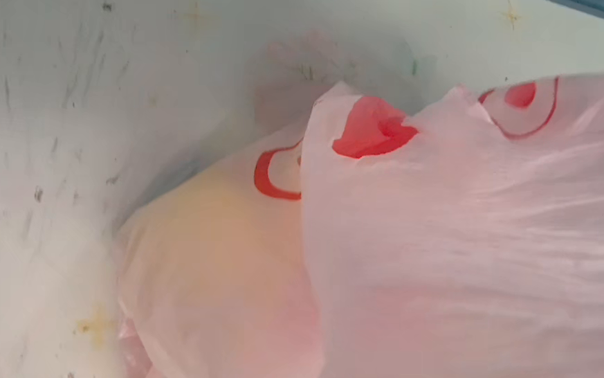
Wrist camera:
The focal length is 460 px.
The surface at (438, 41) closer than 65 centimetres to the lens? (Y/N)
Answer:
Y.
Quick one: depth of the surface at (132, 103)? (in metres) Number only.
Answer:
0.345
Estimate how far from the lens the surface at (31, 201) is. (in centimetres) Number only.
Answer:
31.0
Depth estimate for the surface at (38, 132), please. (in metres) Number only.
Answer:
0.322
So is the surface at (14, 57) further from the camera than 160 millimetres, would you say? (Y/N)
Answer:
Y.
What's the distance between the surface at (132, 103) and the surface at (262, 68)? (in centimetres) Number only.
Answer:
10.3
